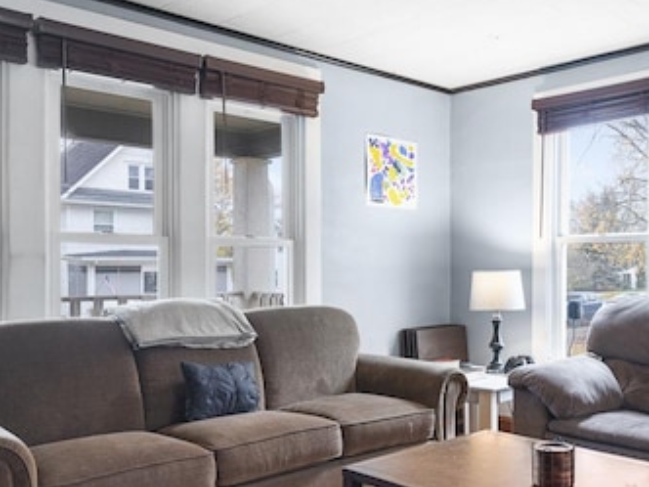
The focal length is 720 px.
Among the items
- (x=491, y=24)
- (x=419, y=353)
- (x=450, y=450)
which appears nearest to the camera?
(x=450, y=450)

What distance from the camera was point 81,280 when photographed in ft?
11.9

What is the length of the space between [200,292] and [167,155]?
725mm

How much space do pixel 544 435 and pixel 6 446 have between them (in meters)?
2.13

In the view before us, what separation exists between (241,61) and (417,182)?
4.74 feet

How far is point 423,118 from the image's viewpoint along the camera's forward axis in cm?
489

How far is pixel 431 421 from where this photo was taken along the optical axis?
10.6 feet

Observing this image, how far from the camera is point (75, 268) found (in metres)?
3.61

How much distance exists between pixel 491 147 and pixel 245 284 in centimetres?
189

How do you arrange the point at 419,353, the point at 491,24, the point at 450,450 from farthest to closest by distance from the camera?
the point at 419,353
the point at 491,24
the point at 450,450

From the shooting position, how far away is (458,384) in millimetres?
3326

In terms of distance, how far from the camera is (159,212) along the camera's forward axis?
3.85 metres

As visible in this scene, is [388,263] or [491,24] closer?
[491,24]

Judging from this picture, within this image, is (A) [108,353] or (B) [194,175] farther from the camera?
(B) [194,175]

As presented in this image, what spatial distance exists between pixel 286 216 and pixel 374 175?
0.68 metres

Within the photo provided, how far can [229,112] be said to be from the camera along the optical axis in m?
4.10

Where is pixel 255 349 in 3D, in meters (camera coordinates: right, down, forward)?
(-0.32, 0.50, 3.46)

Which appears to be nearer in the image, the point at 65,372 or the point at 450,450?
the point at 450,450

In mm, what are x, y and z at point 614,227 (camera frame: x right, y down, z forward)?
(1722, -97, 4056)

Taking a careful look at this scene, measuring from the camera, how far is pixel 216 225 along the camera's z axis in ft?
13.1

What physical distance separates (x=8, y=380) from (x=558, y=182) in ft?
10.5

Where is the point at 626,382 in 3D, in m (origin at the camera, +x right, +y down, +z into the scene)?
(1.50, 0.69, 3.35)

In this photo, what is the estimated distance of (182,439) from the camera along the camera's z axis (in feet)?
9.03
